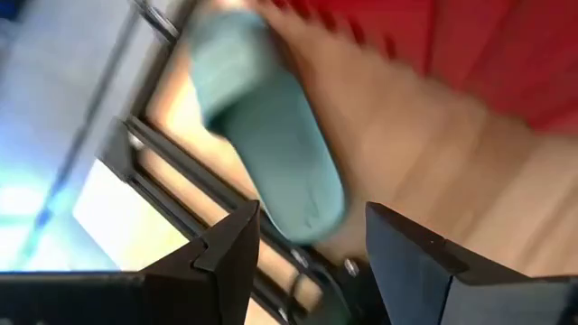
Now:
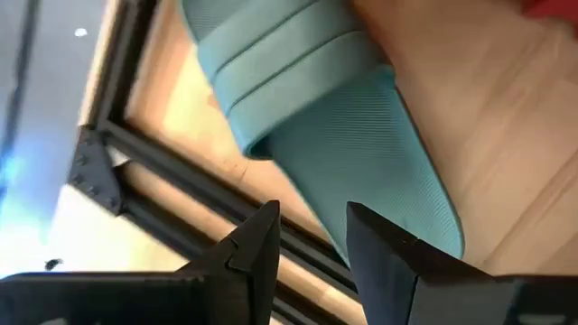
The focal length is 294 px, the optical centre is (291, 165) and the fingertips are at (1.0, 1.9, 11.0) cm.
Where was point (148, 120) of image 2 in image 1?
[160, 118]
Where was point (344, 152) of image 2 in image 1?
[274, 136]
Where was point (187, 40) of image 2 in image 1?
[189, 64]
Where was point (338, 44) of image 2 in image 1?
[261, 55]
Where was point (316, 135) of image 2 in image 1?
[258, 124]
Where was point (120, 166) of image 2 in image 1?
[136, 149]
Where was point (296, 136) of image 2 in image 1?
[243, 121]
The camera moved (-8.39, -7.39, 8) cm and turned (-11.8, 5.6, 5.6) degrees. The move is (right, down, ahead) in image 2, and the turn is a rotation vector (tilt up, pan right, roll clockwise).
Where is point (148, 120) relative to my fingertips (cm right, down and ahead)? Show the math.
Same point in image 1: (160, 118)
Lens distortion: small
Without the rotation = (160, 118) rotated by (11.8, -5.6, -5.6) degrees = (108, 65)
Disparity in y = 65 - 120 = -55 px
Pixels from centre = 65 - 165 = -100 px
Depth = (focal length * move down - pixels from centre * move ahead) / disparity = (294 * (-7.39) - (-100) * 8) / (-55) = (-2172.66 - (-800)) / (-55) = -1372.66 / (-55) = 25.0 cm
Right of the camera = (x - centre x) * depth / focal length = (148 - 291) * 25.0 / 294 = -12.2 cm
Down from the camera = (y - centre y) * depth / focal length = (120 - 165) * 25.0 / 294 = -3.8 cm
Offset = (right, down, depth) - fingertips = (-12.2, -3.8, 25.0) - (1.0, 1.9, 11.0) = (-13.2, -5.7, 14.0) cm
Is that point where the fingertips would close? no
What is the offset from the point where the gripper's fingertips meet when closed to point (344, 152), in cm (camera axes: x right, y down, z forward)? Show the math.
Same point in image 1: (274, 136)
Lens distortion: small
Without the rotation = (274, 136) rotated by (11.8, -5.6, -5.6) degrees = (238, 75)
Disparity in x = 238 - 344 = -106 px
Pixels from centre = 238 - 291 = -53 px
Depth = (focal length * move right - pixels from centre * move ahead) / disparity = (294 * (-8.39) - (-53) * 8) / (-106) = (-2466.66 - (-424)) / (-106) = -2042.66 / (-106) = 19.3 cm
Right of the camera = (x - centre x) * depth / focal length = (344 - 291) * 19.3 / 294 = 3.5 cm
Down from the camera = (y - centre y) * depth / focal length = (152 - 165) * 19.3 / 294 = -0.9 cm
Offset = (right, down, depth) - fingertips = (3.5, -0.9, 19.3) - (1.0, 1.9, 11.0) = (2.5, -2.8, 8.3) cm
Is that point where the fingertips would close? no
